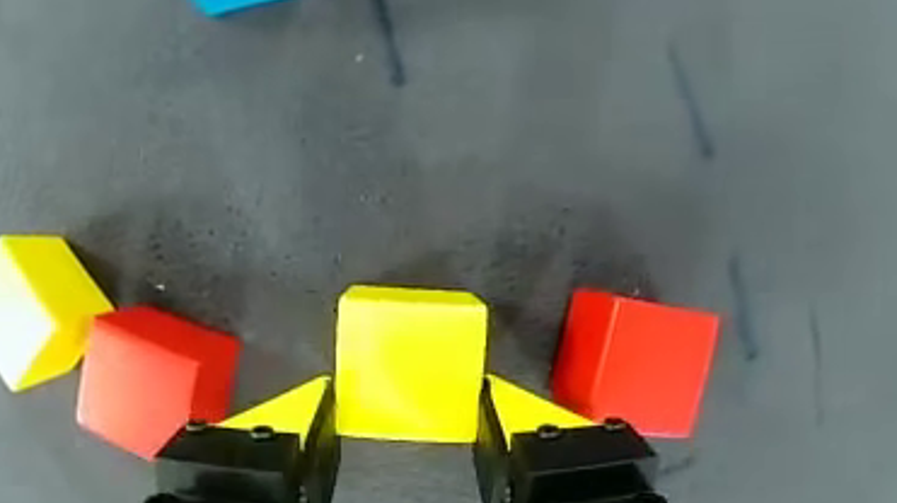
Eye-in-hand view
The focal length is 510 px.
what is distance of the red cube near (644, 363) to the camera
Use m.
~0.098 m

